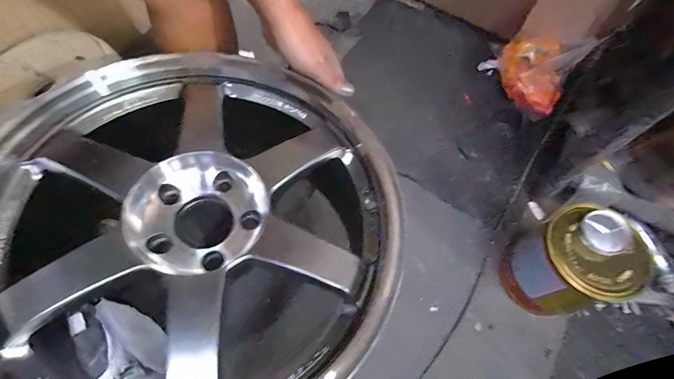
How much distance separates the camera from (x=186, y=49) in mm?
511

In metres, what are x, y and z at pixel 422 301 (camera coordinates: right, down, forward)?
(0.180, 0.236, 0.735)

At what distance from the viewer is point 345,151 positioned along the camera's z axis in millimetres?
505

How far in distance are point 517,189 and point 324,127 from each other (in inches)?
22.33

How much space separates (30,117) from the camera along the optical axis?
450 millimetres

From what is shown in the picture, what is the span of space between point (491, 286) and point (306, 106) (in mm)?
547

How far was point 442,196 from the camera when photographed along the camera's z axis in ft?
2.734

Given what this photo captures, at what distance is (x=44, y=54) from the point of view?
67.6 centimetres

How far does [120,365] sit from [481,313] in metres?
0.702

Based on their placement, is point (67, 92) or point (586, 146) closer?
point (67, 92)

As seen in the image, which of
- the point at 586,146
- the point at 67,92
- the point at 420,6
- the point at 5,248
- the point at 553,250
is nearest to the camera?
the point at 5,248

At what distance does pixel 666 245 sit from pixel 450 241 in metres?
0.484

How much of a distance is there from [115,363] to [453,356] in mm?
638

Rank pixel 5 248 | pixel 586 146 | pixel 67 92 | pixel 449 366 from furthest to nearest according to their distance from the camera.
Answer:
pixel 586 146, pixel 449 366, pixel 67 92, pixel 5 248

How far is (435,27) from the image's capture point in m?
1.074

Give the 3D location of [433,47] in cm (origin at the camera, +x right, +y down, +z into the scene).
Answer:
(29.8, -43.8, 107.7)

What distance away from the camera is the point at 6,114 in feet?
2.074

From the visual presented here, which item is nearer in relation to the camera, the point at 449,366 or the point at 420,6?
the point at 449,366

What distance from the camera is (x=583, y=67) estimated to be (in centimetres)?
86.4

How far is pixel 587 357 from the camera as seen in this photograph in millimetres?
695

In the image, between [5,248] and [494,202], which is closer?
[5,248]

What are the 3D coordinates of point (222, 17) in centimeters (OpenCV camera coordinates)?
(-16.5, -24.7, 50.0)

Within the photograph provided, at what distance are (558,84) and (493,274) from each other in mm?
535
